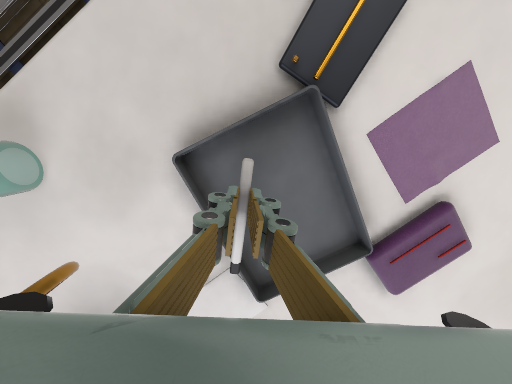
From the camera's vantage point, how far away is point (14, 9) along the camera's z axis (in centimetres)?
74.3

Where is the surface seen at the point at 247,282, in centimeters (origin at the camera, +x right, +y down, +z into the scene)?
(-1.3, 13.9, 28.1)

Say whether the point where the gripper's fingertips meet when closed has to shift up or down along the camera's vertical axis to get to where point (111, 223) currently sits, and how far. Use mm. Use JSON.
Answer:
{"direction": "down", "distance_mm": 32}

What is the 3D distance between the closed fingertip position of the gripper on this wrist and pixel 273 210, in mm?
43

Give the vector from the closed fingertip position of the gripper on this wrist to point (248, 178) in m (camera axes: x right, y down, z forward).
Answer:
(0.005, -0.031, 0.006)

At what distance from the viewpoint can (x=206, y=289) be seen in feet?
1.037

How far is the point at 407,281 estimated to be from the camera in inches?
12.45

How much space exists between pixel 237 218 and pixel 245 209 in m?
0.015

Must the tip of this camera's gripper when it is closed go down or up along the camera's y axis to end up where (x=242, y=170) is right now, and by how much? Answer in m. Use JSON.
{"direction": "up", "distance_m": 0.039}

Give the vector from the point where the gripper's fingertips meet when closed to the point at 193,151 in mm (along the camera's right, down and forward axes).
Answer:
(-73, -72, 55)

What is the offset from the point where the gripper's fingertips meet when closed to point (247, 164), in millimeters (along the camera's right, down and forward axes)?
(4, -46, 2)

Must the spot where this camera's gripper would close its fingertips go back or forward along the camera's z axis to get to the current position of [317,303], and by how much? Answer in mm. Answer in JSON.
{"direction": "back", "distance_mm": 125}

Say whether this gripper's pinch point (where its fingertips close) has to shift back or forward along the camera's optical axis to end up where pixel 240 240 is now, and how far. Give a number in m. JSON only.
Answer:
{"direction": "forward", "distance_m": 0.026}

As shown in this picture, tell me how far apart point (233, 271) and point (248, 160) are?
5.61 inches

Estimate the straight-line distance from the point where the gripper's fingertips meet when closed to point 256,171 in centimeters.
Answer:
8.4

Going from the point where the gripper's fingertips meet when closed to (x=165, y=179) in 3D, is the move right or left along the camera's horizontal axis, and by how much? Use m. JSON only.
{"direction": "left", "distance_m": 0.118}

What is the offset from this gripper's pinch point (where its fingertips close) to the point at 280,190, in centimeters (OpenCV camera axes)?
(5.1, -1.8, 7.9)

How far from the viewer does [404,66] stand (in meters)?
0.251

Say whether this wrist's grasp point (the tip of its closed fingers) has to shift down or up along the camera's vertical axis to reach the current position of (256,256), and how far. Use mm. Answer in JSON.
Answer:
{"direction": "down", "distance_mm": 33}
